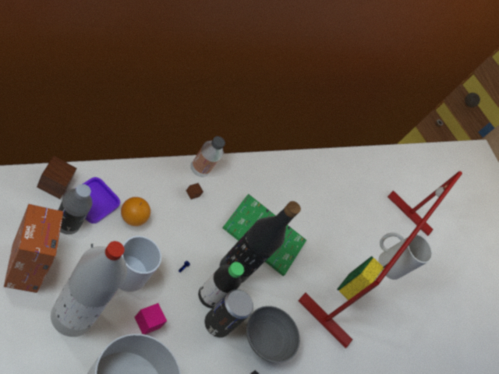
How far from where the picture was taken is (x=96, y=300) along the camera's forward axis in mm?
1285

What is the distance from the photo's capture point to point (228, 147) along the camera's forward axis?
7.682ft

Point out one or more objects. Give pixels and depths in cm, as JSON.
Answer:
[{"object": "sponge", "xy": [360, 277], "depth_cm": 161.2}, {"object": "bowl", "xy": [273, 334], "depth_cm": 162.9}]

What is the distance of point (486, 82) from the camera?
2.990 meters

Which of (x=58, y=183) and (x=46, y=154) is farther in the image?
(x=46, y=154)

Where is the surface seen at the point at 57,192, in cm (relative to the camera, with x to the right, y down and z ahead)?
(-42.1, 1.3, 155.8)

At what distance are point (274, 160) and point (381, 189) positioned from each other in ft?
1.128

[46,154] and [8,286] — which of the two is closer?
[8,286]

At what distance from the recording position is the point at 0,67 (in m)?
1.627

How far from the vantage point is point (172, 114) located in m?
2.050

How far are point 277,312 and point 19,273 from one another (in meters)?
0.587

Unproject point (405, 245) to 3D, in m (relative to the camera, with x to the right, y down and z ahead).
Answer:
(0.359, 0.134, 1.637)

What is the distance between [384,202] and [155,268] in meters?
0.803

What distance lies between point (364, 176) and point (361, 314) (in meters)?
0.441

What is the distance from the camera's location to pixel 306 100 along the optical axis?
223.4 centimetres

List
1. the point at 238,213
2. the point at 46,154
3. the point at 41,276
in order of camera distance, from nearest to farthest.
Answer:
1. the point at 41,276
2. the point at 238,213
3. the point at 46,154

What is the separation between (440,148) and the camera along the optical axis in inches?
89.08

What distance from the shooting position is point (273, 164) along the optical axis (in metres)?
1.911
